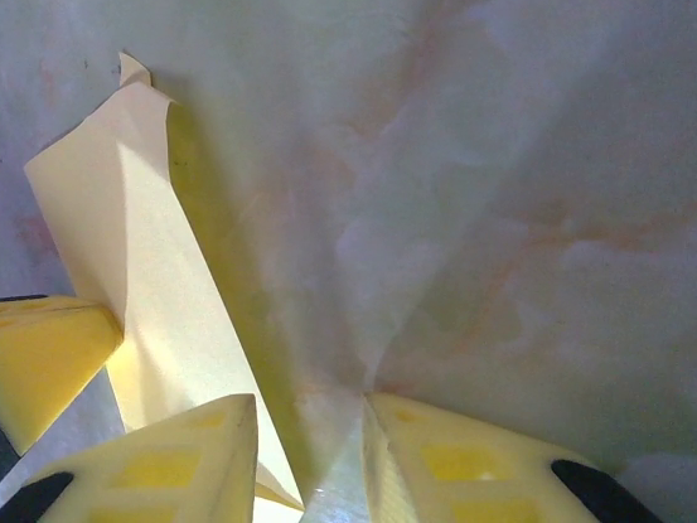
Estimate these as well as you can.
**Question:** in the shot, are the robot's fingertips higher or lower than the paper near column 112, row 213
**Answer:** lower

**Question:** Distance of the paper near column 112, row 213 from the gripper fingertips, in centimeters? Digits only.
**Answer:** 7.9

